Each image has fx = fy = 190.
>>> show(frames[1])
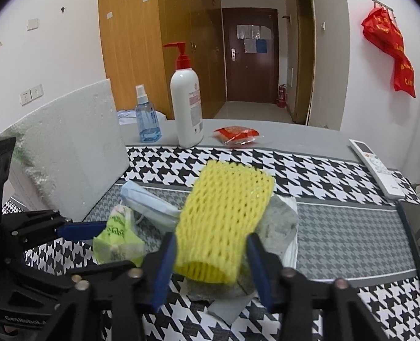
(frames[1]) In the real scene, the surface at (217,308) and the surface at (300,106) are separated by 280.2 cm, point to point.
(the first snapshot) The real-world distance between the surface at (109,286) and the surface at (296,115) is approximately 287.8 cm.
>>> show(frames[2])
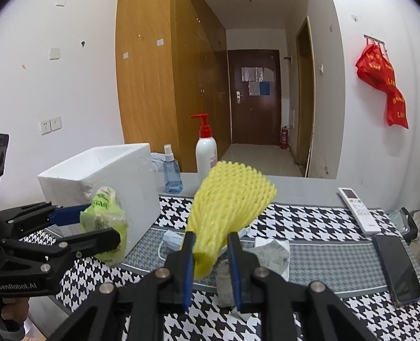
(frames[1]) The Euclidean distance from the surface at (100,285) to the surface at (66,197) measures 17.4 cm.
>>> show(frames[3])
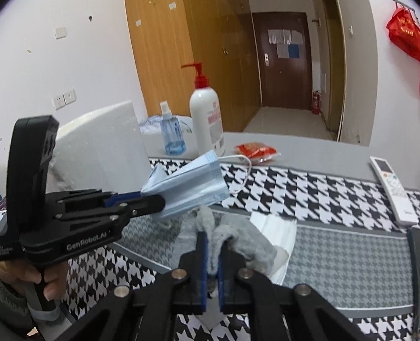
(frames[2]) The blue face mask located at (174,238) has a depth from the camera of 26.6 cm.
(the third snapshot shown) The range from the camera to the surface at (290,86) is 312.5 cm.
